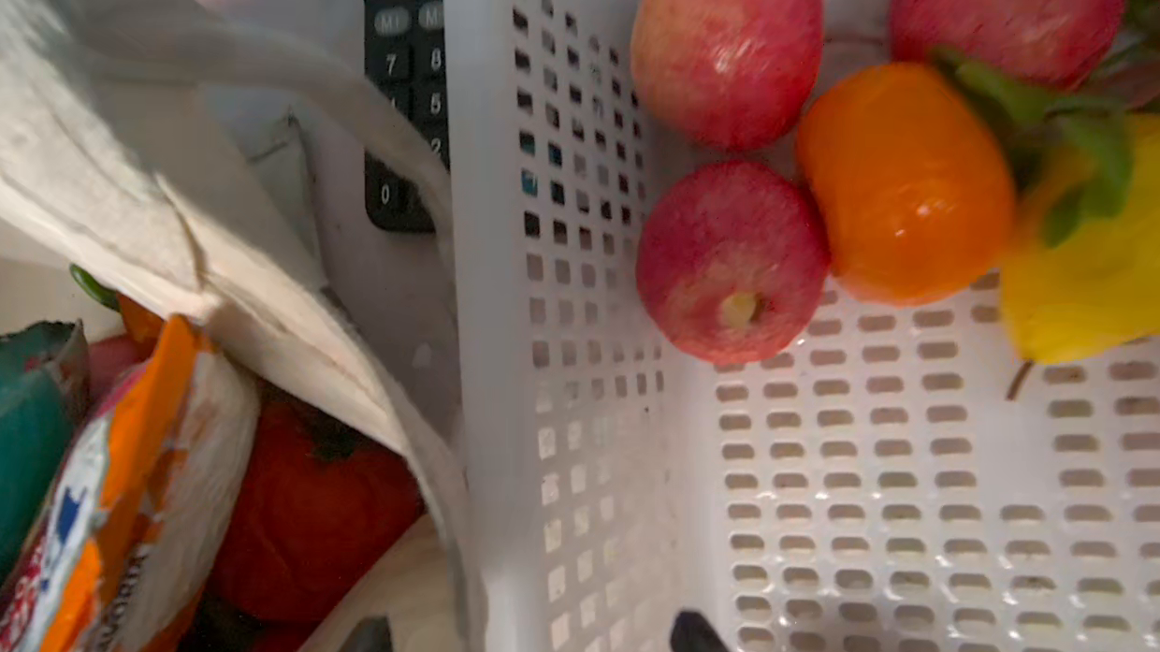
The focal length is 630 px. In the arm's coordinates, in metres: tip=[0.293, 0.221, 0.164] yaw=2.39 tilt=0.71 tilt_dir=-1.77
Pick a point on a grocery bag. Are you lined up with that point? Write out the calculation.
Grocery bag: pixel (40, 102)
Spot straight below the gripper: (669, 497)
Offset right in the picture ~ -0.060 m
Offset up in the picture ~ 0.076 m
Picture right, in the arm's axes = (cos(yaw), sin(yaw)) = (cos(2.39), sin(2.39)) = (-0.731, 0.683)
Picture up, in the arm's axes = (-sin(yaw), cos(yaw)) = (-0.683, -0.731)
Move = offset right * picture right + offset up * picture up = -0.060 * (-0.731, 0.683) + 0.076 * (-0.683, -0.731) = (-0.008, -0.097) m
New position = tip + move = (0.293, 0.221) + (-0.008, -0.097) = (0.285, 0.124) m
Length of the move = sqrt((-0.008)**2 + (-0.097)**2) = 0.097 m
Lined up (within 0.02 m)? 0.097 >= 0.02, so no
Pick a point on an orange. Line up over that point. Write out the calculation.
Orange: pixel (901, 160)
Spot straight below the gripper: (669, 497)
Offset right in the picture ~ 0.067 m
Offset up in the picture ~ 0.085 m
Picture right, in the arm's axes = (cos(yaw), sin(yaw)) = (cos(2.39), sin(2.39)) = (-0.731, 0.683)
Picture up, in the arm's axes = (-sin(yaw), cos(yaw)) = (-0.683, -0.731)
Move = offset right * picture right + offset up * picture up = 0.067 * (-0.731, 0.683) + 0.085 * (-0.683, -0.731) = (-0.107, -0.016) m
New position = tip + move = (0.293, 0.221) + (-0.107, -0.016) = (0.186, 0.205) m
Length of the move = sqrt((-0.107)**2 + (-0.016)**2) = 0.108 m
Lined up before the move (within 0.02 m)? 0.108 >= 0.02, so no
